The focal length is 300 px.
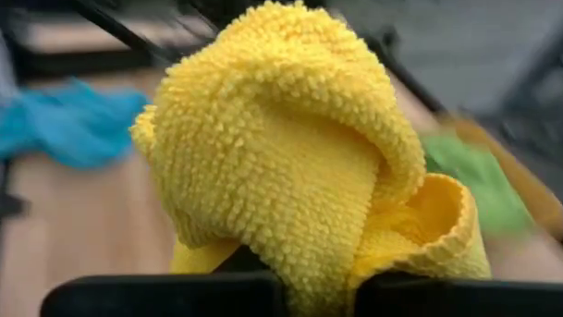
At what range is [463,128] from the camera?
0.495 meters

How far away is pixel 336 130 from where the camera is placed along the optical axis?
2.95 inches

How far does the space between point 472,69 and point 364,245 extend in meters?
2.856

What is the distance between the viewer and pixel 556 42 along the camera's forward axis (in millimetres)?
1669

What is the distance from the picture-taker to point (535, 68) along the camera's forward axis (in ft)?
5.905

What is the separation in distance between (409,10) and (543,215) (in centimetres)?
314.0

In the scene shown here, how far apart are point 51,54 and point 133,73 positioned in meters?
0.158

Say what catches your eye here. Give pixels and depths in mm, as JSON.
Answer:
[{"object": "yellow towel", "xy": [288, 270], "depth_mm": 61}]

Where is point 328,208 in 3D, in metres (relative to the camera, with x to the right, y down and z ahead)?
(0.011, 0.012, 0.072)

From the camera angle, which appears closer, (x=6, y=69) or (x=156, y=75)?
(x=6, y=69)

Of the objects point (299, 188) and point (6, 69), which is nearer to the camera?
point (299, 188)

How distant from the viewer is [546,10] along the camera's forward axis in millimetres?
3406

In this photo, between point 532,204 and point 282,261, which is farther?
point 532,204

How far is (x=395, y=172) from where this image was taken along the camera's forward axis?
0.082m

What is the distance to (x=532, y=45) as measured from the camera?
9.182ft

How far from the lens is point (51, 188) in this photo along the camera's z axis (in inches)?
15.54

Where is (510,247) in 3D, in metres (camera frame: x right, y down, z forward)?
(0.332, 0.129, 0.428)

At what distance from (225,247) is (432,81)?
2458 millimetres
